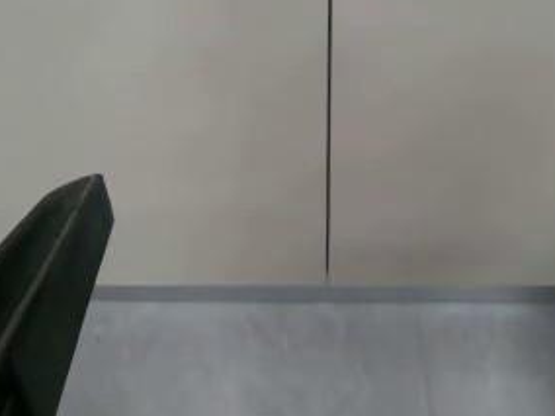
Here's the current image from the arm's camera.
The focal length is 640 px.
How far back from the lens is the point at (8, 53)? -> 48.7 cm
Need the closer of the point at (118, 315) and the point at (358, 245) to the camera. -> the point at (358, 245)
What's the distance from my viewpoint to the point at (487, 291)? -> 79.0 cm
